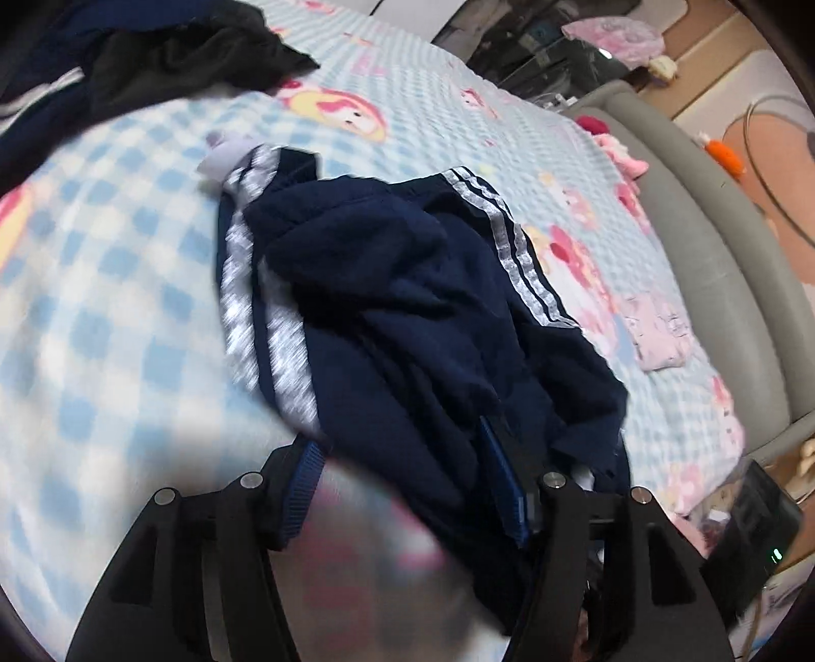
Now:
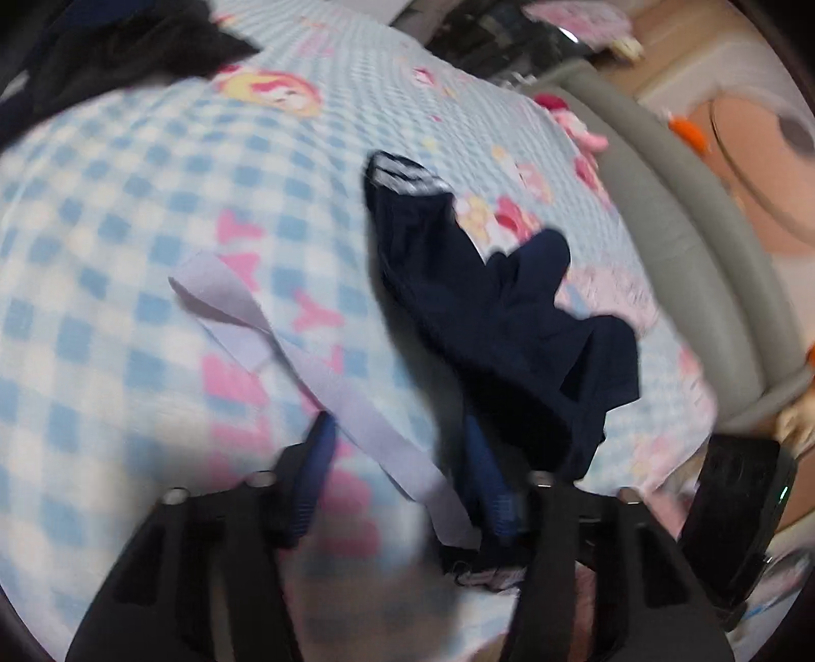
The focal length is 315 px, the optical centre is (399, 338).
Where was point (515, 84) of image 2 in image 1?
[557, 105]
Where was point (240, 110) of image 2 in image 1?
[313, 130]
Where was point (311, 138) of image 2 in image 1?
[384, 165]
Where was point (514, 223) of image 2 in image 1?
[566, 253]
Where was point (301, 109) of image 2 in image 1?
[370, 132]
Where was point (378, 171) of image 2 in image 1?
moved
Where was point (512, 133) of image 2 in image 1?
[558, 158]
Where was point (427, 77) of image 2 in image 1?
[475, 98]
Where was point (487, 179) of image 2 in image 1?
[540, 207]
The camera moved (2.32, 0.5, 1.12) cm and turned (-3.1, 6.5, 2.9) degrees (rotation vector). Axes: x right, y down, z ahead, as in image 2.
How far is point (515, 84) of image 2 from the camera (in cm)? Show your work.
Same point in image 1: (557, 105)
Lens distortion: too large to triangulate
Depth by eye ≈ 104.4 cm
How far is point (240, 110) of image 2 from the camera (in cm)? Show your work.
Same point in image 1: (313, 130)
Lens distortion: too large to triangulate
Depth by eye ≈ 16.5 cm
